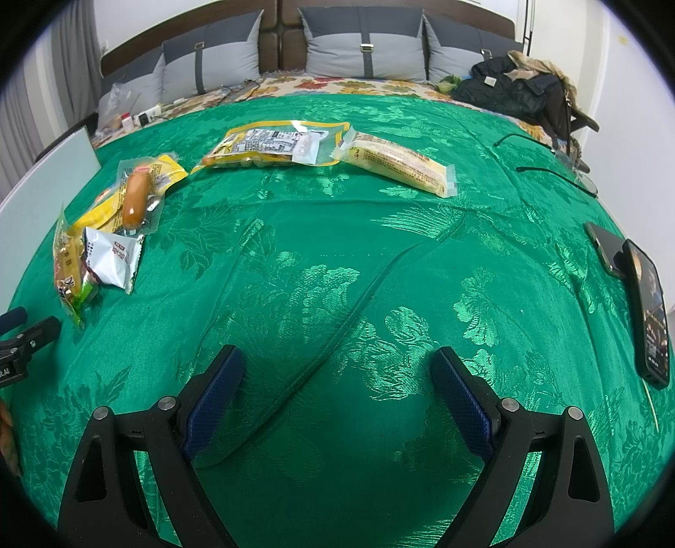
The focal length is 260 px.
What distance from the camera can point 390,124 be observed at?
0.972ft

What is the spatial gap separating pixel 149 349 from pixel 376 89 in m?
0.977

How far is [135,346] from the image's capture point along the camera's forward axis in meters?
0.115

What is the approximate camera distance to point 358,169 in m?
0.211

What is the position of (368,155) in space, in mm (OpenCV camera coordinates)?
(26, -97, 187)

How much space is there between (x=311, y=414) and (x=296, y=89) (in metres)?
0.974

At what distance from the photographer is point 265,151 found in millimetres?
203

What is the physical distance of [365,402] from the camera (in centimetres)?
10.2

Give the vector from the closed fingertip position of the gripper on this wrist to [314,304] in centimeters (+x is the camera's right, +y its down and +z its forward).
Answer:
(-1.1, -2.3, 0.3)

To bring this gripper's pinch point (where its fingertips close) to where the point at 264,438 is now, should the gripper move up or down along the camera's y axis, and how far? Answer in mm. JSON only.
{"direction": "down", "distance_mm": 31}

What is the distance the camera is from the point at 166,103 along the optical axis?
0.879 m

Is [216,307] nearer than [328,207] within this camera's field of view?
Yes

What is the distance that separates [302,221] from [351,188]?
0.172ft

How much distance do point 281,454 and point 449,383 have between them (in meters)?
0.074

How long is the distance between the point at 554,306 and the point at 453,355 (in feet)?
0.329

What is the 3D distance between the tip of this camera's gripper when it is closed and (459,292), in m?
0.075

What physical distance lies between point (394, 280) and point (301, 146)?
0.494ft

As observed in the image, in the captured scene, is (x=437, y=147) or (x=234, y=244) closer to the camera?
(x=234, y=244)

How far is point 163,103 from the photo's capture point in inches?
34.54

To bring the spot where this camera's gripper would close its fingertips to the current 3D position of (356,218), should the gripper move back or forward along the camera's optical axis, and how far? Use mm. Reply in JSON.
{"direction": "forward", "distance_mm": 42}

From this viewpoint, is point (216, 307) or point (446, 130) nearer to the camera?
point (216, 307)

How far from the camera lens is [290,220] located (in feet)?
0.562

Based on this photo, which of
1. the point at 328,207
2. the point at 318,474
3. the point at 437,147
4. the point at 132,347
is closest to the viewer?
the point at 318,474

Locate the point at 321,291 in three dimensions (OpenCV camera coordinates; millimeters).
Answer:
(-7, 6, 137)

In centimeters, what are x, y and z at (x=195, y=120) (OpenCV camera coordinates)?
(-25.9, -29.5, 36.8)

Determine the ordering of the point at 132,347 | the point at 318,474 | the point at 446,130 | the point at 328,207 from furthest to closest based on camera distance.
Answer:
the point at 446,130, the point at 328,207, the point at 132,347, the point at 318,474

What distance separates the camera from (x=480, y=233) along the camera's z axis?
16.3cm
